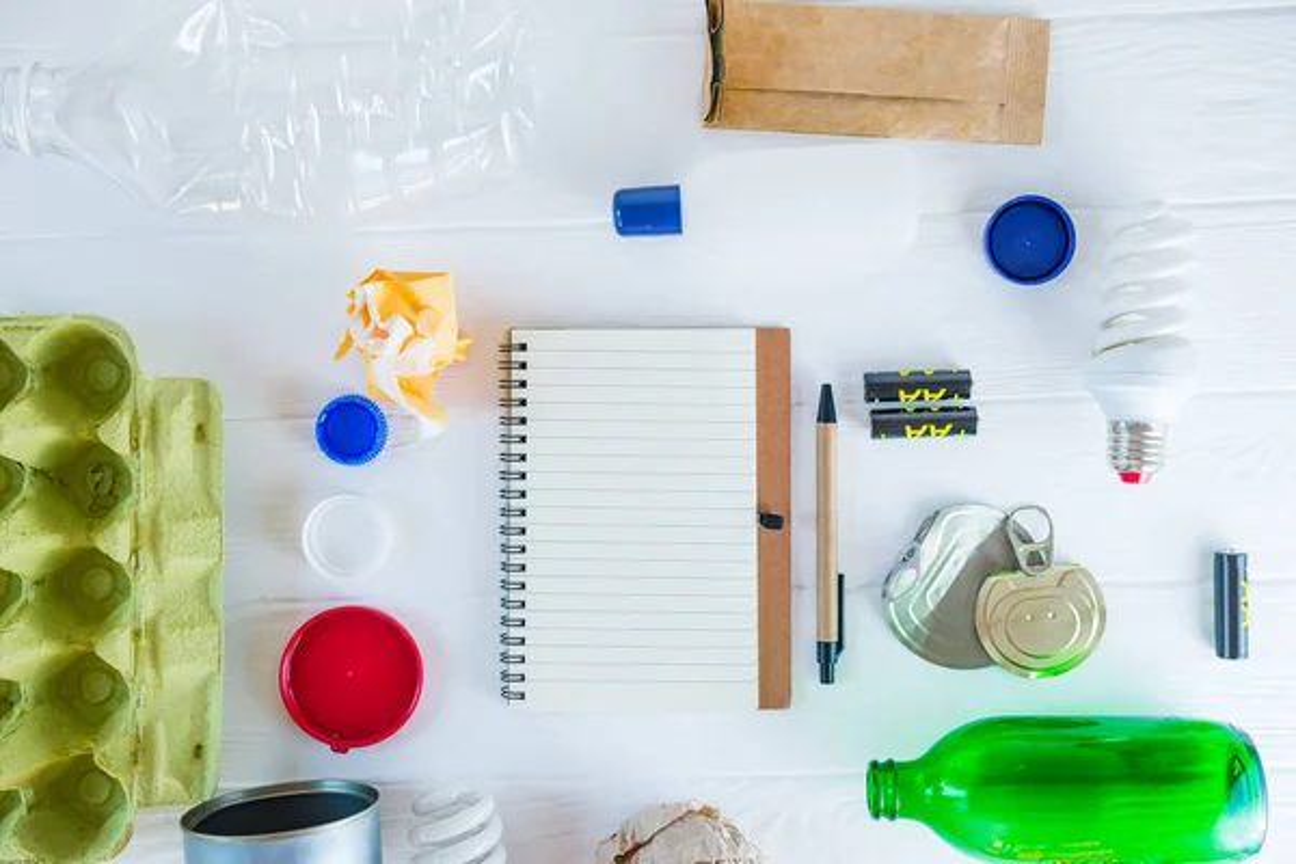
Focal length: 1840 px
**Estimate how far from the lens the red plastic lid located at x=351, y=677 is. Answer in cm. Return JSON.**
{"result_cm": 87.2}

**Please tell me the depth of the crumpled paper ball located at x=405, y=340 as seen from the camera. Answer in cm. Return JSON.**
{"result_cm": 83.5}

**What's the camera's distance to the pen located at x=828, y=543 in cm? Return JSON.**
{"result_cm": 86.7}

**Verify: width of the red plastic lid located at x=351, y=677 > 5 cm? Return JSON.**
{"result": true}

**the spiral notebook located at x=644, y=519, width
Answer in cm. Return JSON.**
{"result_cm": 13.5}

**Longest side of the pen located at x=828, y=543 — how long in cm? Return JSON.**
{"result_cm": 14.0}

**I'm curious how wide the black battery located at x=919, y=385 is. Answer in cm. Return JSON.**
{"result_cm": 1.4}

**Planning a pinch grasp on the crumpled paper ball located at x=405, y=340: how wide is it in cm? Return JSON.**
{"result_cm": 5.6}

